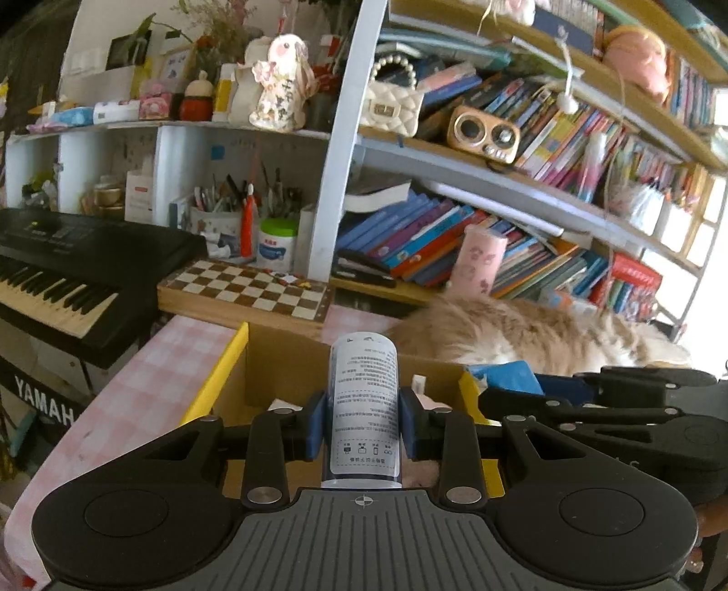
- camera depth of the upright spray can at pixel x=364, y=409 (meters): 0.127
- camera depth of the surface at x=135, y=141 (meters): 0.760
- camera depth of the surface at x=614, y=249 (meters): 0.703
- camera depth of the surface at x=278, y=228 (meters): 0.673
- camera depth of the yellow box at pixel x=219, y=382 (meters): 0.255
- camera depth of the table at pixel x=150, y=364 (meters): 0.380
